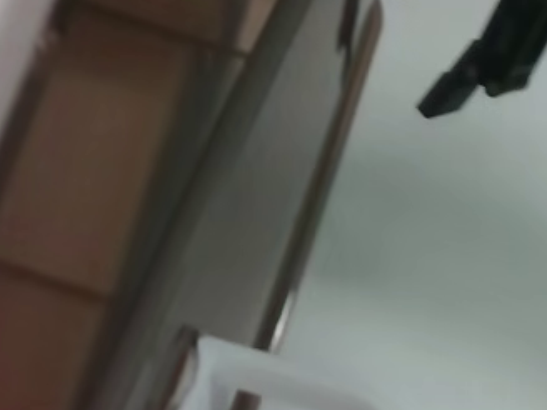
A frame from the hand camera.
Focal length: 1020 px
What's the depth to the point at (317, 319)? Report lengths in meters. Just the number. -> 0.439
What is the direct line distance between the point at (501, 347) and the point at (476, 184)? Report lengths in meters. Just the number. -> 0.087
Estimate the true distance between the point at (511, 309) and the point at (381, 289). Report lengths in meters. Just the number. -> 0.058
